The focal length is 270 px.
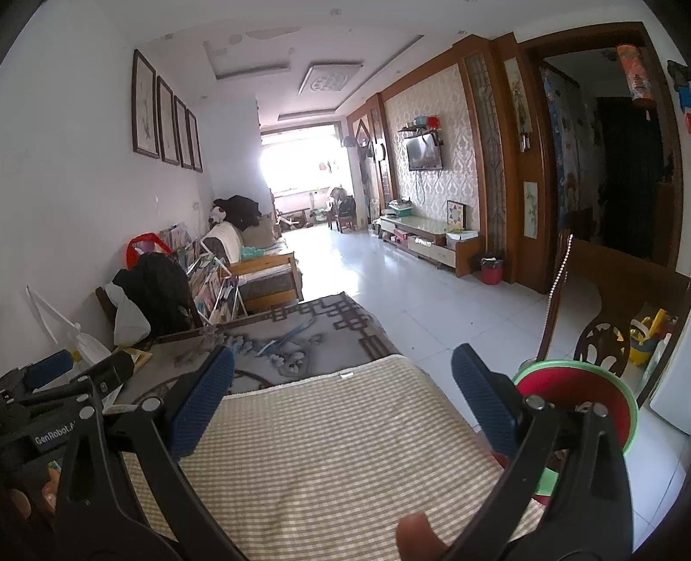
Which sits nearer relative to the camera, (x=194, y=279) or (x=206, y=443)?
(x=206, y=443)

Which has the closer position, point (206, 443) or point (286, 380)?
point (206, 443)

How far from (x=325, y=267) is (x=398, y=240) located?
1059mm

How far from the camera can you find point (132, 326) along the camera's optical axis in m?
0.654

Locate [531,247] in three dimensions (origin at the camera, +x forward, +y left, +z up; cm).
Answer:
(191.5, -161.5, 27.3)

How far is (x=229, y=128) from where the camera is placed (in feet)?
9.419

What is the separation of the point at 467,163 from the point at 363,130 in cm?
263.1

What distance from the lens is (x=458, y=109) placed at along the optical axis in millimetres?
2185

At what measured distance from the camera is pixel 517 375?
1.082ft

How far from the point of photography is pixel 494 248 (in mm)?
2317

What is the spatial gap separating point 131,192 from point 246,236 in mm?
2153

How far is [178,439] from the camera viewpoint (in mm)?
64

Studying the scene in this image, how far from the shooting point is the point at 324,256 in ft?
12.636

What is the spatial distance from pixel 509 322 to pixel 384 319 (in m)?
0.967

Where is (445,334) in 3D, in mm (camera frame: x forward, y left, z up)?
(1727, -687, -375)

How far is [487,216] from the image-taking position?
2282 mm

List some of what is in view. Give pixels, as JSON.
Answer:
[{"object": "round bin", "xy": [578, 399]}]

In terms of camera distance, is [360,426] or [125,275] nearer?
[360,426]
